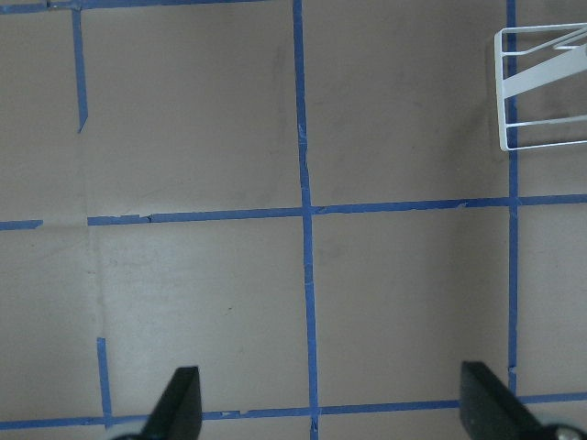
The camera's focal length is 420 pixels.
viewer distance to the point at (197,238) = 49.1 centimetres
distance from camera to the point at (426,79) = 47.9 centimetres
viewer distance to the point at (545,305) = 50.4 centimetres
